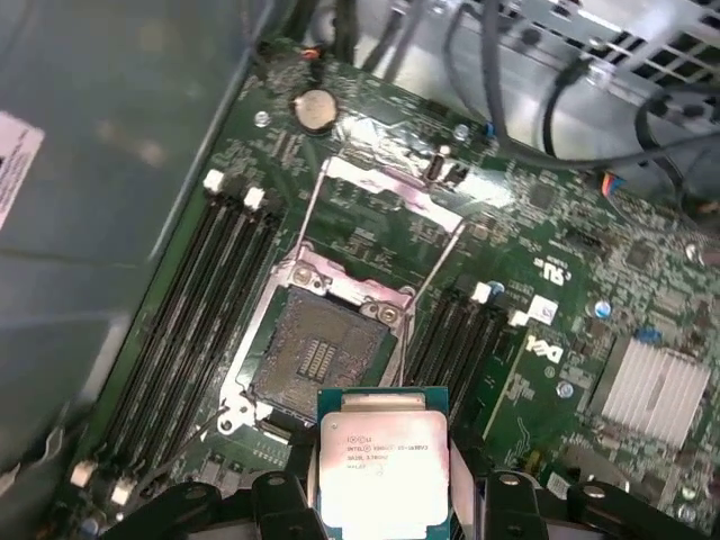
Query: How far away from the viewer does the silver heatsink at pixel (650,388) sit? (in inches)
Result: 9 in
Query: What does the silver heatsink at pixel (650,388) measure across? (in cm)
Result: 5 cm
